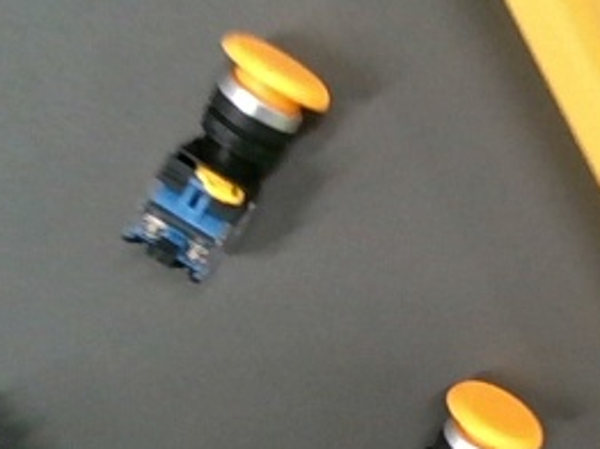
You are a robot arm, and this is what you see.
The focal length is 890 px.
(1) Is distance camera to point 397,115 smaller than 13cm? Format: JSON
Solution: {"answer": false}
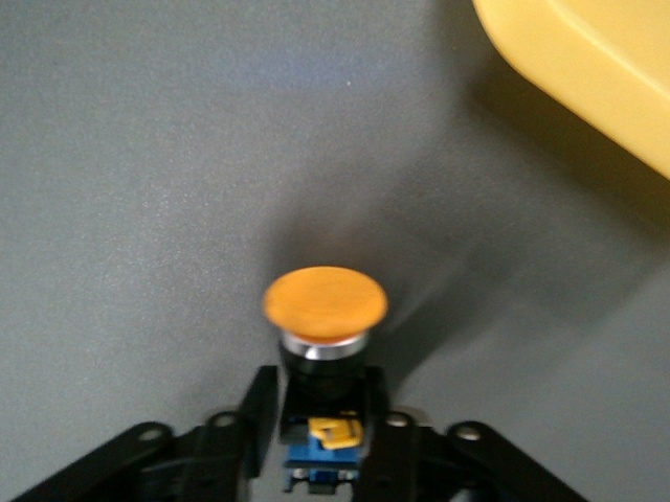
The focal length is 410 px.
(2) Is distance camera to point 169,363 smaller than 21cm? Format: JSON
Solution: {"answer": true}
